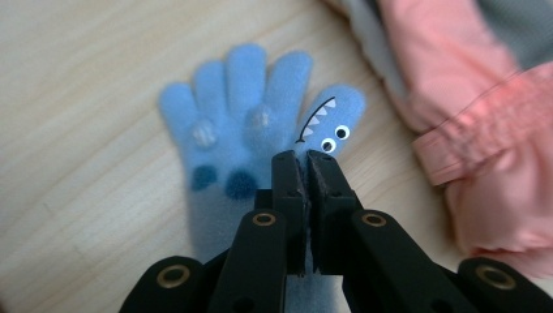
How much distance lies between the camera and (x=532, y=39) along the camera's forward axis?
0.114 metres

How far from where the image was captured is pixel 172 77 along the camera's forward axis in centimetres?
14.9

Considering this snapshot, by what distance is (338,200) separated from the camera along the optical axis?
7.7 cm

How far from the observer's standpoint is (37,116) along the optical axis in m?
0.143

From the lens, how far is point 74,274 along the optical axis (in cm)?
12.5

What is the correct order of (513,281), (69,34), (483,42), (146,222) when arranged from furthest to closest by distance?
(69,34) > (146,222) > (483,42) > (513,281)

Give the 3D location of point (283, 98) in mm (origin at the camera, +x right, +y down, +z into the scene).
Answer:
(3, -27, 131)

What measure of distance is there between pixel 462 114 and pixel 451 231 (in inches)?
2.24

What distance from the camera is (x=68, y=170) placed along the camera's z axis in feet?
0.448

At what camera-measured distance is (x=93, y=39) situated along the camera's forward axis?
154mm

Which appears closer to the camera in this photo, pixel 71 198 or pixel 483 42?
pixel 483 42

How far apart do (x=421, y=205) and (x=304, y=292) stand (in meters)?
0.073

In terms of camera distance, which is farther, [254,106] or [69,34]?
[69,34]

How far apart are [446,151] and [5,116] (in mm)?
208

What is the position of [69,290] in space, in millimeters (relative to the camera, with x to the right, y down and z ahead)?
(-91, 59, 123)

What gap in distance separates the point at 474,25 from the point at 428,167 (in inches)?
2.28

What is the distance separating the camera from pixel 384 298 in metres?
0.053

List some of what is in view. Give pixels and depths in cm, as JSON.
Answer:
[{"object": "small blue glove", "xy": [248, 123], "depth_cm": 12.8}]
